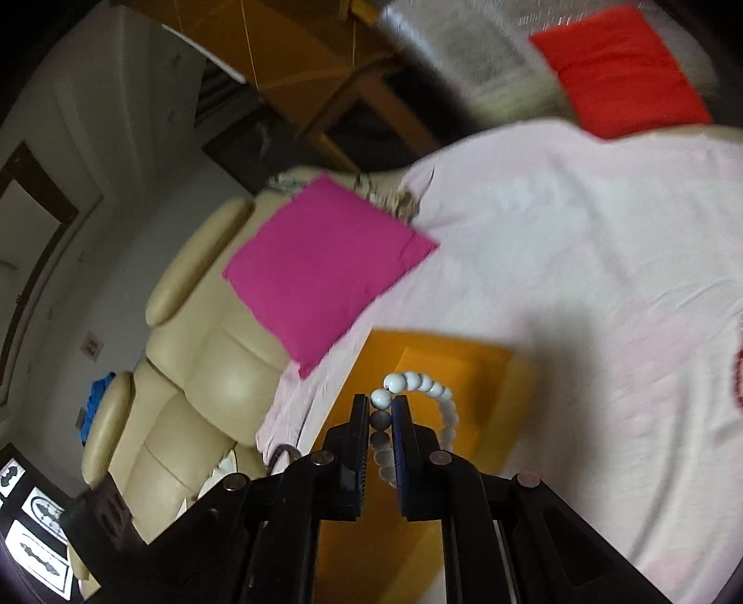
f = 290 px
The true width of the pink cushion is 37 cm.
